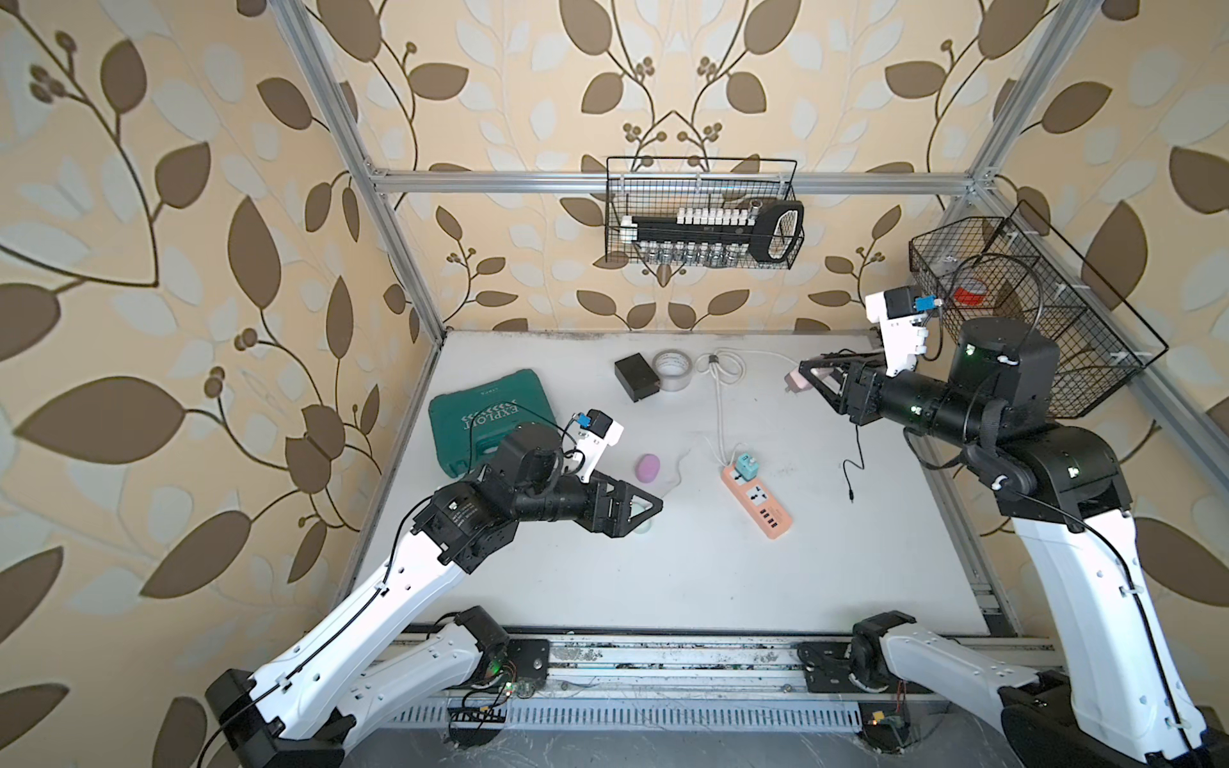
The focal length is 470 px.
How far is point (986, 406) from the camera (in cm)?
40.9
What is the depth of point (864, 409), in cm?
49.2
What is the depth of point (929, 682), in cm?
56.9
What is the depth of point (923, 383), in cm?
47.6
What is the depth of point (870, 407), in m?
0.500
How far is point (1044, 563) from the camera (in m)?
0.393
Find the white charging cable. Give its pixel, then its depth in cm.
(703, 450), 99.8 cm
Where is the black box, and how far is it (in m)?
(641, 381), 1.079 m
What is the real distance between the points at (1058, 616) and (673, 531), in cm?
58.2
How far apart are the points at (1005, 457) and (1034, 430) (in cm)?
5.8
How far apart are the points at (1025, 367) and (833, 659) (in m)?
0.585
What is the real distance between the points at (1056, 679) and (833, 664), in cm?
33.2
